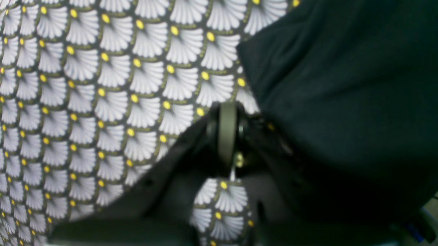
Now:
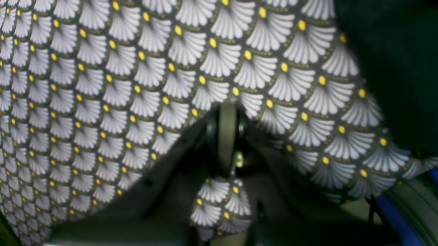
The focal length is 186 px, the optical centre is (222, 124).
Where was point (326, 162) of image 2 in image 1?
hidden
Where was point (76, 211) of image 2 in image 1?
out of view
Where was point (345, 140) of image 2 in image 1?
hidden
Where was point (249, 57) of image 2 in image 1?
hidden
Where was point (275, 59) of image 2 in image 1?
hidden
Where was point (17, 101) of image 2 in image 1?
out of view
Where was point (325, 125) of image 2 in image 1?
hidden
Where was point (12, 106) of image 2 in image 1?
out of view
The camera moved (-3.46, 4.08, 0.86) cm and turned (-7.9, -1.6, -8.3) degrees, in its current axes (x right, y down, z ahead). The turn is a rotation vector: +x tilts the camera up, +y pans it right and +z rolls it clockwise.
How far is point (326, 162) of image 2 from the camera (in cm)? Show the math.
Match in image 1: hidden, so can't triangulate
Estimated depth ≈ 14.0 cm
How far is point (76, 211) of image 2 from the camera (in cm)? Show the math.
Match in image 1: out of view, so can't triangulate
Estimated depth ≈ 21.8 cm
